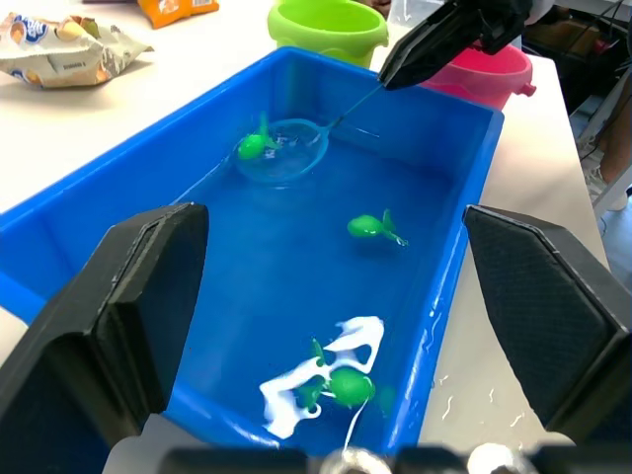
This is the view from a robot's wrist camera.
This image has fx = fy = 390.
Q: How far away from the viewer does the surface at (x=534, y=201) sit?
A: 35.6 cm.
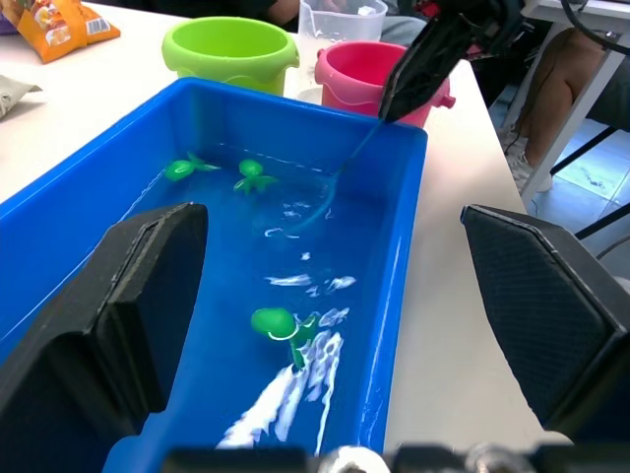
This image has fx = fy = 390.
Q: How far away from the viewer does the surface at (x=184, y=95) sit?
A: 29.4 cm.
